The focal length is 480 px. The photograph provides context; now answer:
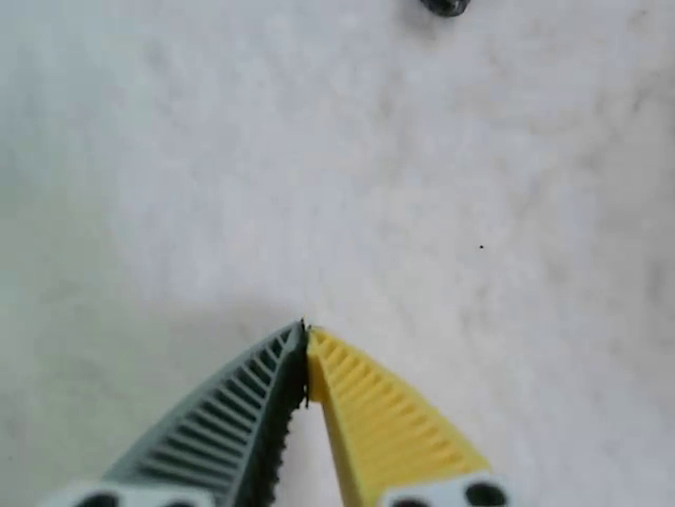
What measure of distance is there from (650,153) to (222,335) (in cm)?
14.2

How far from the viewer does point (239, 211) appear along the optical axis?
0.495 feet

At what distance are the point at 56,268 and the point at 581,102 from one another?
6.84 inches

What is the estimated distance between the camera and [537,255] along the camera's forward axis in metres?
0.143

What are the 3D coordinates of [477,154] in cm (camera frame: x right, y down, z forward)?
(4.4, -3.2, 15.0)

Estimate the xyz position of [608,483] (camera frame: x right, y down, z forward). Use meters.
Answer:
(0.074, 0.062, 0.130)

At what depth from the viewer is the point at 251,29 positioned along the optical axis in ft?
0.535

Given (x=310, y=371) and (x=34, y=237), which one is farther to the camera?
(x=34, y=237)

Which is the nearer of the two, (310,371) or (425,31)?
(310,371)

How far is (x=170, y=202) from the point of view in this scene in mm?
153

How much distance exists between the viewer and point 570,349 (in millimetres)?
138

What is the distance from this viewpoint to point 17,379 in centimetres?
14.4

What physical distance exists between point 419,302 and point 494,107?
6.7 centimetres

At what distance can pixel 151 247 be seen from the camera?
0.493 feet

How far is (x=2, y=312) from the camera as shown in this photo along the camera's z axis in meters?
0.149

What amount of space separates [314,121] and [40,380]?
11.6 cm

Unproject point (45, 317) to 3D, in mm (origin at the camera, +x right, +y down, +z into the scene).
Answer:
(-90, 19, 147)

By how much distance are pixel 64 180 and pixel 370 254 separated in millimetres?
103

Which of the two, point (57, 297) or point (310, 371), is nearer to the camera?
point (310, 371)

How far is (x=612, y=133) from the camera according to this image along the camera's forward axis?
0.489 feet

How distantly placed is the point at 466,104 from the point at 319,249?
2.63 inches
